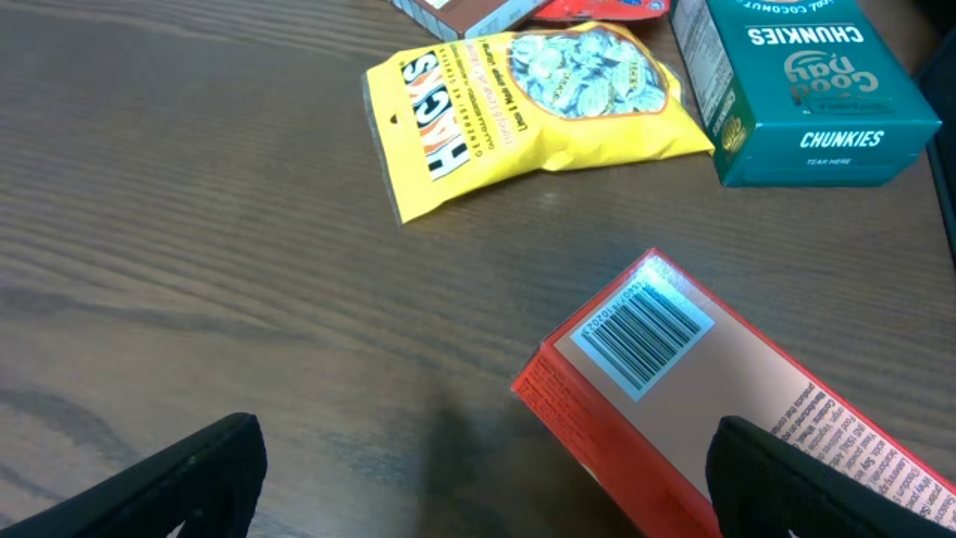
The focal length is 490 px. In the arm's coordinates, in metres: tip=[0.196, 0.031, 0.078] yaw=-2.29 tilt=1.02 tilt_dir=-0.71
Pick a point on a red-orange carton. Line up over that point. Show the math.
Red-orange carton: at (655, 365)
Spot straight below the gripper: (481, 500)
Gap right in the picture ≈ 0.055 m
Gap up in the picture ≈ 0.035 m
Picture right, in the arm's axes = (cos(yaw), sin(yaw)) = (cos(-2.29), sin(-2.29)) = (-0.659, -0.752)
Picture up, in the arm's axes = (-sin(yaw), cos(yaw)) = (0.752, -0.659)
Move = gap right × picture right + gap up × picture up = 0.055 × (-0.659, -0.752) + 0.035 × (0.752, -0.659) = (-0.010, -0.064) m
Target = tip + move = (0.196, 0.031) + (-0.010, -0.064) = (0.186, -0.033) m
Length of the move = √((-0.010)² + (-0.064)²) = 0.065 m
Lined up before the move (within 0.02 m)? 0.065 ≥ 0.02, so no
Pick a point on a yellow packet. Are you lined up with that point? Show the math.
Yellow packet: at (502, 105)
Spot straight below the gripper: (481, 500)
Gap right in the picture ≈ 0.009 m
Gap up in the picture ≈ 0.173 m
Picture right, in the arm's axes = (cos(yaw), sin(yaw)) = (cos(-2.29), sin(-2.29)) = (-0.659, -0.752)
Picture up, in the arm's axes = (-sin(yaw), cos(yaw)) = (0.752, -0.659)
Move = gap right × picture right + gap up × picture up = 0.009 × (-0.659, -0.752) + 0.173 × (0.752, -0.659) = (0.124, -0.121) m
Target = tip + move = (0.196, 0.031) + (0.124, -0.121) = (0.320, -0.090) m
Length of the move = √(0.124² + (-0.121)²) = 0.173 m
Lined up (within 0.02 m)? 0.173 ≥ 0.02, so no
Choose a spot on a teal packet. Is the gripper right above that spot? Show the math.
Teal packet: at (822, 120)
Spot straight below the gripper: (481, 500)
Gap right in the picture ≈ 0.149 m
Gap up in the picture ≈ 0.146 m
Picture right, in the arm's axes = (cos(yaw), sin(yaw)) = (cos(-2.29), sin(-2.29)) = (-0.659, -0.752)
Picture up, in the arm's axes = (-sin(yaw), cos(yaw)) = (0.752, -0.659)
Move = gap right × picture right + gap up × picture up = 0.149 × (-0.659, -0.752) + 0.146 × (0.752, -0.659) = (0.012, -0.208) m
Target = tip + move = (0.196, 0.031) + (0.012, -0.208) = (0.208, -0.177) m
Length of the move = √(0.012² + (-0.208)²) = 0.208 m
Lined up (within 0.02 m)? 0.208 ≥ 0.02, so no
